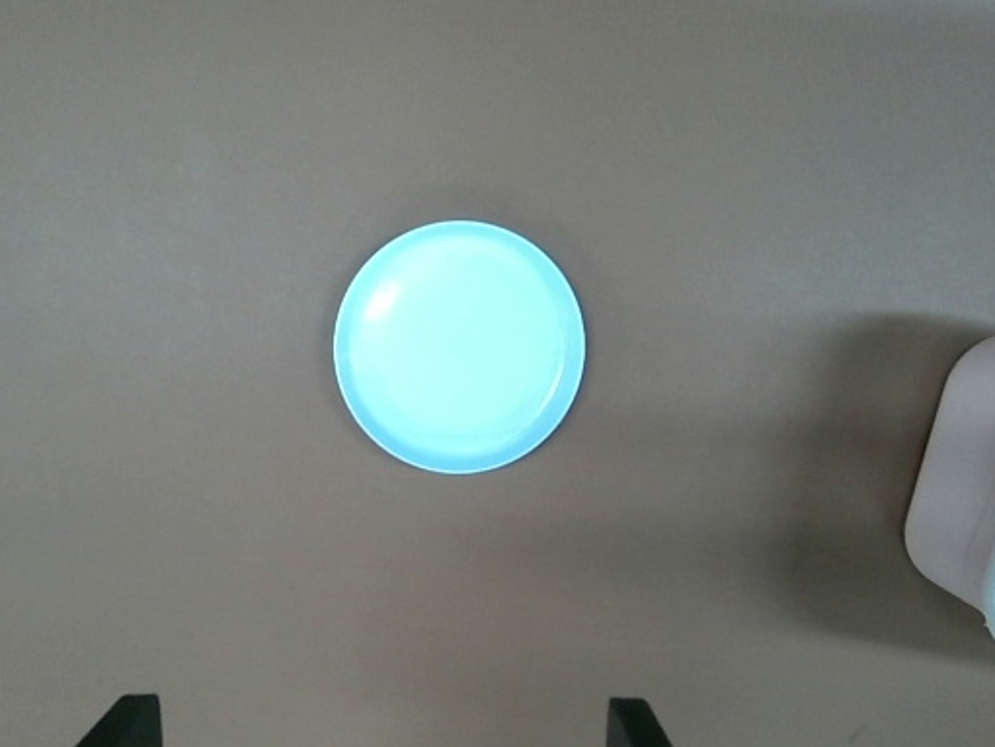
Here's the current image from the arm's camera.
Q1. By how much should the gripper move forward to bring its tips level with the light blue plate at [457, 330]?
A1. 421 mm

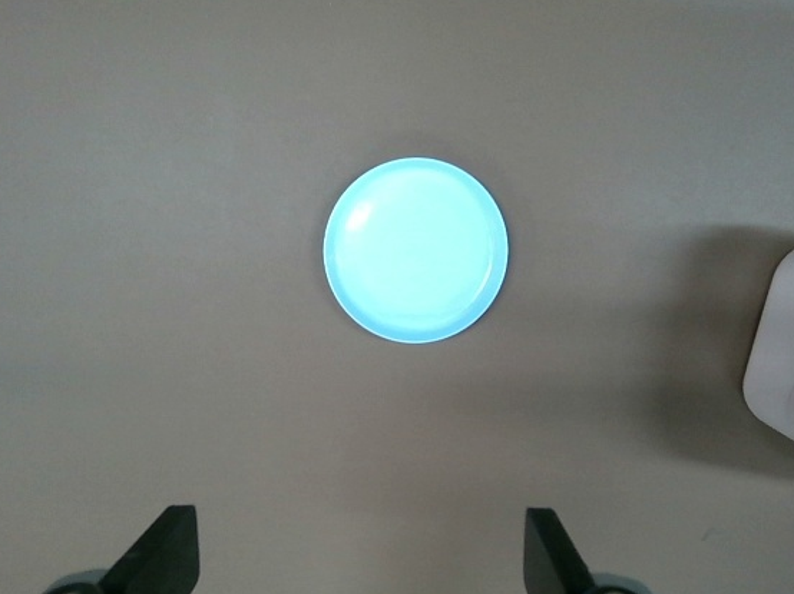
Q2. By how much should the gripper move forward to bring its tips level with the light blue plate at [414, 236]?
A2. 421 mm

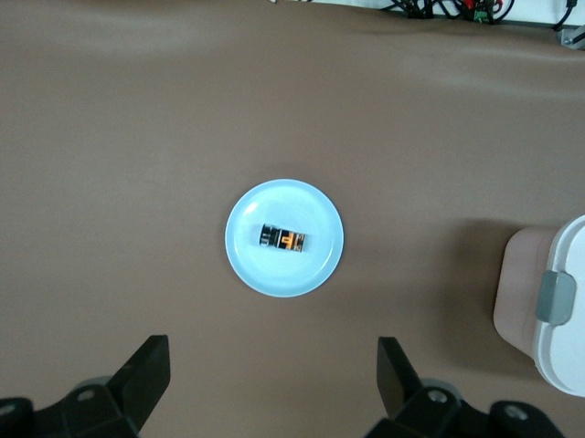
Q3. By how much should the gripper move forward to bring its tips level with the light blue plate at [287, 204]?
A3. 414 mm

